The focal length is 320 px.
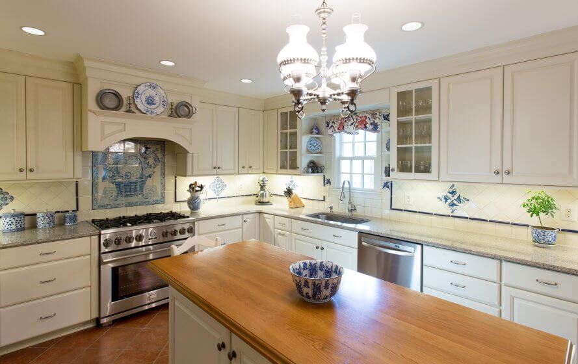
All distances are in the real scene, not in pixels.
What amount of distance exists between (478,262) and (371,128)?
5.93 ft

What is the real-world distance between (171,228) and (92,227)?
720 millimetres

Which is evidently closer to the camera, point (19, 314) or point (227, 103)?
point (19, 314)

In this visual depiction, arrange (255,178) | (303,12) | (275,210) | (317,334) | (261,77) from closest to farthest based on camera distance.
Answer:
(317,334) → (303,12) → (261,77) → (275,210) → (255,178)

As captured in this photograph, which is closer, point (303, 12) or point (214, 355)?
point (214, 355)

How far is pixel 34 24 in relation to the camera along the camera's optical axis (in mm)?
2176

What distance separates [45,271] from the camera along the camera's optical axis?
2.66m

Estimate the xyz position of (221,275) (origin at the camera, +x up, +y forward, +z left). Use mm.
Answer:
(-506, 1724, 367)

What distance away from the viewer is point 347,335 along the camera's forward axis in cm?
115

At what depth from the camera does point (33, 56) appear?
2.79m

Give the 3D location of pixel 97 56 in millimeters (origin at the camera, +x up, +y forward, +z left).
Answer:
(1109, 2816, 1699)

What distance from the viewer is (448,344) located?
1088 mm

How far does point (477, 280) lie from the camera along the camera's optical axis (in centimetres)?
235

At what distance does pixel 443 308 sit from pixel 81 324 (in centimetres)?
311

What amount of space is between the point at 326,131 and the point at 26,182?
322cm

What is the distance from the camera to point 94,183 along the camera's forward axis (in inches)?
133

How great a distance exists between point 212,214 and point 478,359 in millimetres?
3180

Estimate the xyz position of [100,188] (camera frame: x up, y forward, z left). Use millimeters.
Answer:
(-66, 3410, 2022)

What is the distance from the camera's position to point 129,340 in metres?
2.77

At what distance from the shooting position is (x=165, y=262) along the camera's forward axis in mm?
1970

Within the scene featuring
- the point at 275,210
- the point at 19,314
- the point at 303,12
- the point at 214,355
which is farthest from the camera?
the point at 275,210

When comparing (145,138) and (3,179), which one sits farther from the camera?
(145,138)

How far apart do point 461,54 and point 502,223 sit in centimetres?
148
